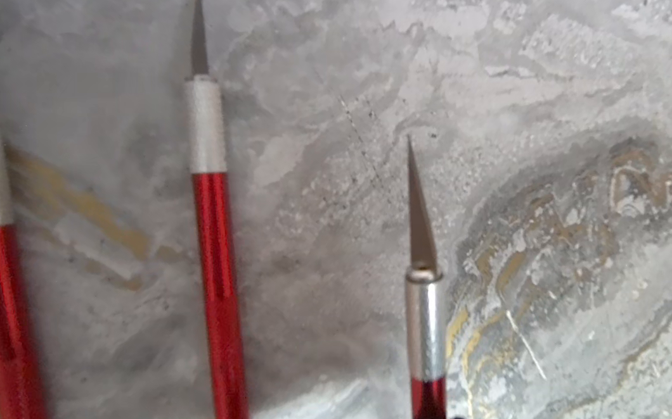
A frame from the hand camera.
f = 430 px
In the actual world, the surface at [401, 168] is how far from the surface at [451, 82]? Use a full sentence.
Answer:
The surface at [401, 168] and the surface at [451, 82] sit about 0.027 m from each other.
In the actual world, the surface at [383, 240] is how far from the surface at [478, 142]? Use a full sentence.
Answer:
The surface at [383, 240] and the surface at [478, 142] sit about 0.038 m from each other.
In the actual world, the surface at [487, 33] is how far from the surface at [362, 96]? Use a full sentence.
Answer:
The surface at [487, 33] and the surface at [362, 96] sit about 0.041 m from each other.
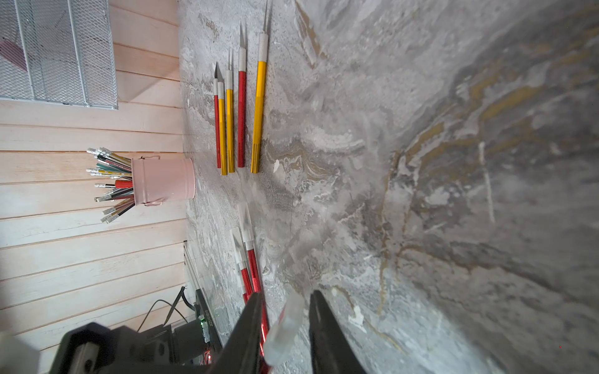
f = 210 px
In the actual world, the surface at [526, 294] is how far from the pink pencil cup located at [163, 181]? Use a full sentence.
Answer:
The surface at [526, 294] and the pink pencil cup located at [163, 181] sit about 0.507 m from each other.
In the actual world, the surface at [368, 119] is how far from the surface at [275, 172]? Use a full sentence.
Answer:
The surface at [368, 119] and the surface at [275, 172] sit about 0.102 m from each other.
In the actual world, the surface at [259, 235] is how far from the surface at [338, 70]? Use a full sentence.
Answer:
The surface at [259, 235] and the surface at [338, 70] sit about 0.172 m from each other.
